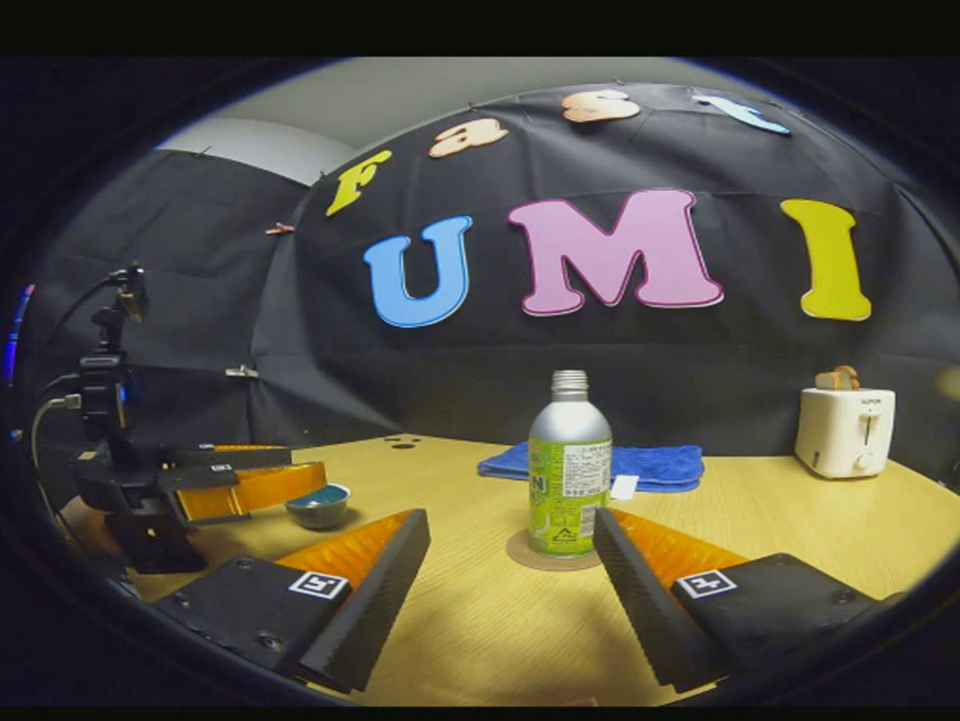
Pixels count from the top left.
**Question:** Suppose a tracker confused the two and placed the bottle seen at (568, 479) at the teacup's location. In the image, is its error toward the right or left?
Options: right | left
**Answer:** left

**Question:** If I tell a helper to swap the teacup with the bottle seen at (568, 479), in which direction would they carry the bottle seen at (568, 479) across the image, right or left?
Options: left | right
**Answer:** left

